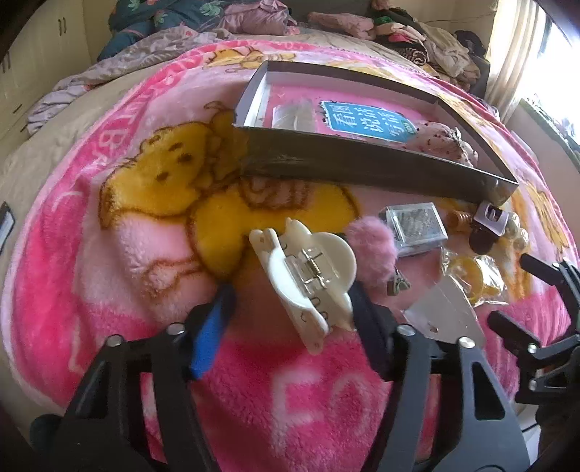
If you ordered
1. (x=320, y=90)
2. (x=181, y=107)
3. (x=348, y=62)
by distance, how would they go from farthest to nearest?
(x=348, y=62) → (x=320, y=90) → (x=181, y=107)

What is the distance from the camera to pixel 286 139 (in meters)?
0.132

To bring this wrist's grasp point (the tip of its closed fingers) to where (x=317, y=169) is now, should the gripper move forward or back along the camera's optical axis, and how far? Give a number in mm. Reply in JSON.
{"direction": "forward", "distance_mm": 24}

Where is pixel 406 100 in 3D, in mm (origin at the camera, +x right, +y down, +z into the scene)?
(194, -219, 290)

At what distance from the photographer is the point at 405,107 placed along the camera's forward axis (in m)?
0.289

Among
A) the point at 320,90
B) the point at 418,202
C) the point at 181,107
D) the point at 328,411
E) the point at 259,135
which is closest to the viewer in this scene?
the point at 328,411

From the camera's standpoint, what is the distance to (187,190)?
0.483 ft

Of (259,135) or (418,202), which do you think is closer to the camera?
(259,135)

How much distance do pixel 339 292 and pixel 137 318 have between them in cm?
11.0

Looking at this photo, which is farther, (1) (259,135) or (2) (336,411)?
(1) (259,135)

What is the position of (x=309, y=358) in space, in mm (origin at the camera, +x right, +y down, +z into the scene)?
(10, 67, 104)

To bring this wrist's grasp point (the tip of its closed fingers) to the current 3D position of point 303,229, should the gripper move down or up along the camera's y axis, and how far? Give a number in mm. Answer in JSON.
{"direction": "up", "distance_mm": 36}

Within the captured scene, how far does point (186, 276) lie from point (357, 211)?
0.393 feet

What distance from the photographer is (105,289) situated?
104mm

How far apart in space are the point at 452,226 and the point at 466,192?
0.167 feet

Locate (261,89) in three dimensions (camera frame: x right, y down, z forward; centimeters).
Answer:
(-3.6, -18.1, 24.1)

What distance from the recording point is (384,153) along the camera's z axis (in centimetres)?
13.7

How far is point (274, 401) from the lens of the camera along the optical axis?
8.9 centimetres

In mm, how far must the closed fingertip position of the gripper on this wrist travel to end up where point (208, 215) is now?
71

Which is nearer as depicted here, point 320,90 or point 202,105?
point 202,105

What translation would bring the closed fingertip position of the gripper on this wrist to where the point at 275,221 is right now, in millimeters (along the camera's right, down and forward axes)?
(-9, -41, 14)

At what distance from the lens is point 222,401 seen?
0.085 m

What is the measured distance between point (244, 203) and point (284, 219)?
0.030 meters

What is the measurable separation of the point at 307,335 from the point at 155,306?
0.080 m

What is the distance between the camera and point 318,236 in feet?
0.342

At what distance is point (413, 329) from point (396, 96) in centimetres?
36.1

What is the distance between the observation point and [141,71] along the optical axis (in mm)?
446
